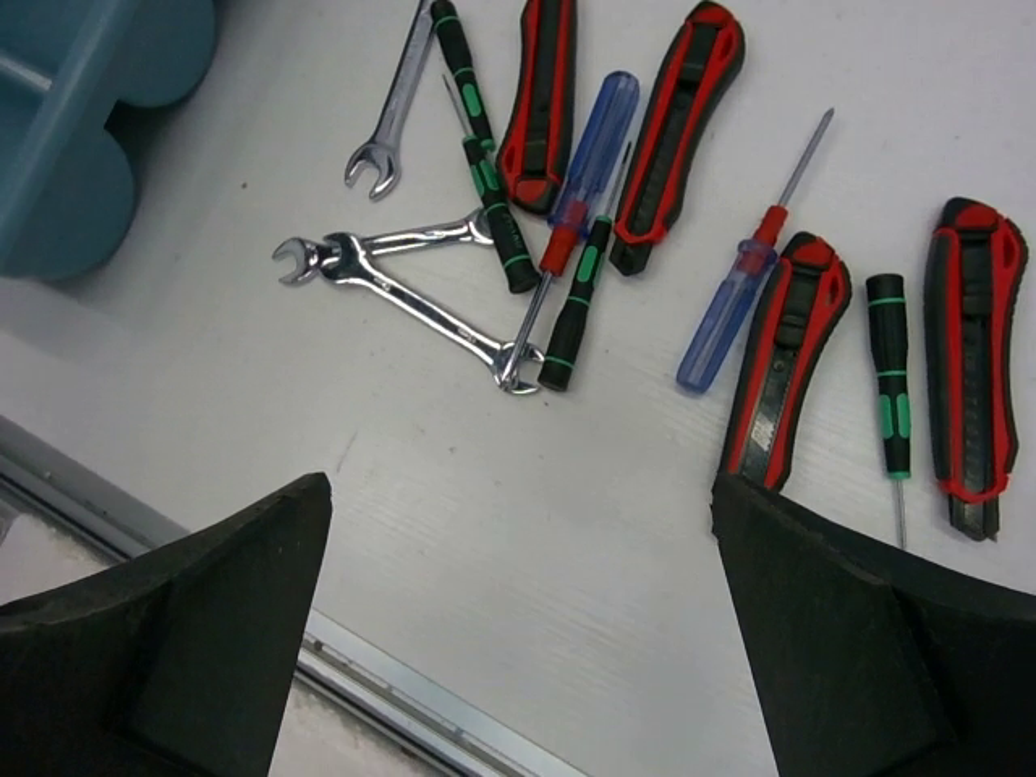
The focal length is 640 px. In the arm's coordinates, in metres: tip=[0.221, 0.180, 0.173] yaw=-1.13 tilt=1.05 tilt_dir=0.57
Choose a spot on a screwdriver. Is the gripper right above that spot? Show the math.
Screwdriver: pixel (756, 258)
Where the gripper would land: (603, 504)
Error right in the picture ≈ 0.083 m
Error up in the picture ≈ 0.119 m
Picture right, in the arm's axes = (cos(yaw), sin(yaw)) = (cos(-1.13), sin(-1.13)) = (0.427, -0.904)
Picture up, in the arm's axes = (-sin(yaw), cos(yaw)) = (0.904, 0.427)
Move = error right × picture right + error up × picture up = 0.083 × (0.427, -0.904) + 0.119 × (0.904, 0.427) = (0.143, -0.024) m
New position = tip + move = (0.221, 0.180) + (0.143, -0.024) = (0.364, 0.156) m
Distance to move = √(0.143² + (-0.024)²) = 0.145 m
Lined up (within 0.02 m)? 0.145 ≥ 0.02, so no
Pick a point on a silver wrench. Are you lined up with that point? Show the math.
Silver wrench: pixel (379, 154)
Where the gripper would land: (603, 504)
Error right in the picture ≈ -0.126 m
Error up in the picture ≈ 0.211 m
Picture right, in the arm's axes = (cos(yaw), sin(yaw)) = (cos(-1.13), sin(-1.13)) = (0.427, -0.904)
Picture up, in the arm's axes = (-sin(yaw), cos(yaw)) = (0.904, 0.427)
Move = error right × picture right + error up × picture up = -0.126 × (0.427, -0.904) + 0.211 × (0.904, 0.427) = (0.137, 0.204) m
New position = tip + move = (0.221, 0.180) + (0.137, 0.204) = (0.358, 0.384) m
Distance to move = √(0.137² + 0.204²) = 0.246 m
Lined up (within 0.02 m)? 0.246 ≥ 0.02, so no
